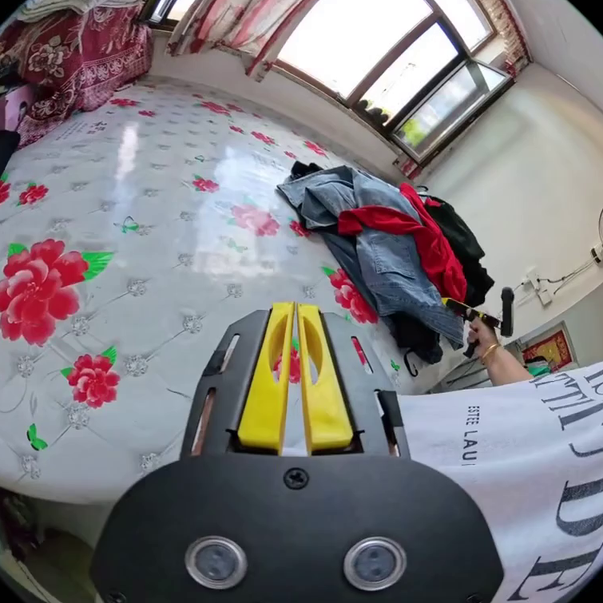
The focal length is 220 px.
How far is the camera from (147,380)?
276mm

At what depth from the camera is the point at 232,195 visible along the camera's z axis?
62.9 centimetres

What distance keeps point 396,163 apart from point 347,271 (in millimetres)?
2324

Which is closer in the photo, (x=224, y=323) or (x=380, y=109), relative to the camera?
(x=224, y=323)

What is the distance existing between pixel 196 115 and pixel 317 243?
3.174 ft

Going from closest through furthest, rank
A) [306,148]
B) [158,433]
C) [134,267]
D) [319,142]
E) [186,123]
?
[158,433] → [134,267] → [186,123] → [306,148] → [319,142]

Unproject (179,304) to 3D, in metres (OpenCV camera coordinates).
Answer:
(-0.220, 0.005, 0.370)

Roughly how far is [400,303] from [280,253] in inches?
15.53

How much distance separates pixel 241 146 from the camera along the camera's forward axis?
2.831ft

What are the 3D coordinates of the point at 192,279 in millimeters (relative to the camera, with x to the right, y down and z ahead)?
(-216, -44, 411)

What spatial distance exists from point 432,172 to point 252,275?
2.827 meters

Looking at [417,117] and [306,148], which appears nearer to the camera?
[306,148]

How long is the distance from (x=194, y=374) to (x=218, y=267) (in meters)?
0.234

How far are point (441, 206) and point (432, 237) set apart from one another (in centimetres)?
30.6

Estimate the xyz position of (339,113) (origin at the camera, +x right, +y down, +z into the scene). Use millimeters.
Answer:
(337, -1675, 1566)

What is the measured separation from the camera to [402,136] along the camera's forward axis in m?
2.010

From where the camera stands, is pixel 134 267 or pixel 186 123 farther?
pixel 186 123

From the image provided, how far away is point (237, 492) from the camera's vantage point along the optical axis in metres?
0.041

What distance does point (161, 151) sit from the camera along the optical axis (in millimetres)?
561

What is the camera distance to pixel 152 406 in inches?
10.29

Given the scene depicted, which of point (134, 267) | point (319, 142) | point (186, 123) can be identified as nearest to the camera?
point (134, 267)

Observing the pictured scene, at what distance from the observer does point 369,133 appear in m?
1.802

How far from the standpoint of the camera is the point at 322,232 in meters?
0.763
